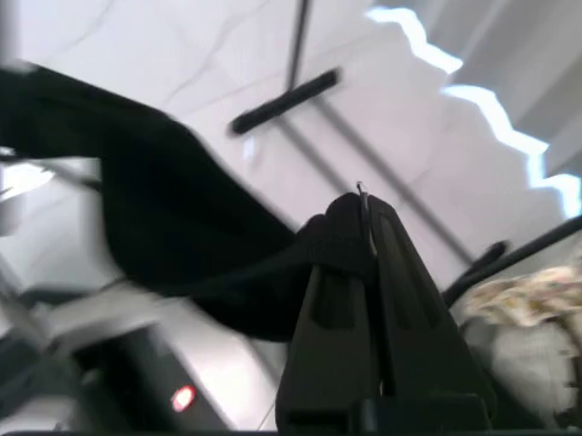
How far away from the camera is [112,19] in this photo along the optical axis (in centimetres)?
120.8

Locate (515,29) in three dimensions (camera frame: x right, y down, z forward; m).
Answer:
(0.653, -0.548, 1.071)

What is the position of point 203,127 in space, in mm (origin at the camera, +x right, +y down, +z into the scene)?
(-236, -248, 1099)

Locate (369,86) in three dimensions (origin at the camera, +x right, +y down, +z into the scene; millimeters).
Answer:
(254, -424, 1242)

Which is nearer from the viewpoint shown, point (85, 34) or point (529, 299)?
point (529, 299)

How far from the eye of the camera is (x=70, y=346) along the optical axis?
621mm

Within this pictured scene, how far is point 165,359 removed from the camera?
0.627 metres

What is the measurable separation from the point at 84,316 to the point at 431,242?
81.9cm

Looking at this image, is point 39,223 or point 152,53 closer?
point 39,223

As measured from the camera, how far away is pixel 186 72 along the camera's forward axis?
1.170m

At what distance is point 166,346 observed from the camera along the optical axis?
2.079ft

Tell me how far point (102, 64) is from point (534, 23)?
1.218m

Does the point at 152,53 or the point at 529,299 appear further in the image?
the point at 152,53

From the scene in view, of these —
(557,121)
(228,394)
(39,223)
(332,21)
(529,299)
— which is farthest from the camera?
(332,21)

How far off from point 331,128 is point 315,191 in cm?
21.9

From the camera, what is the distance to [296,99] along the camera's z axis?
1157 millimetres

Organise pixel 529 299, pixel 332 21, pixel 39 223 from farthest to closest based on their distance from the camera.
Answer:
pixel 332 21, pixel 39 223, pixel 529 299

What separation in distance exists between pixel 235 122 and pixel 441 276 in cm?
69.3

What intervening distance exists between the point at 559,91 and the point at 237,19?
1.010 meters

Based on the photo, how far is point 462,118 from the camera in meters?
1.240

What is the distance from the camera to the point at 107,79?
112.3 cm

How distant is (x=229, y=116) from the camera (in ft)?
3.695

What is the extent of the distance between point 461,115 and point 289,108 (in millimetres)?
573
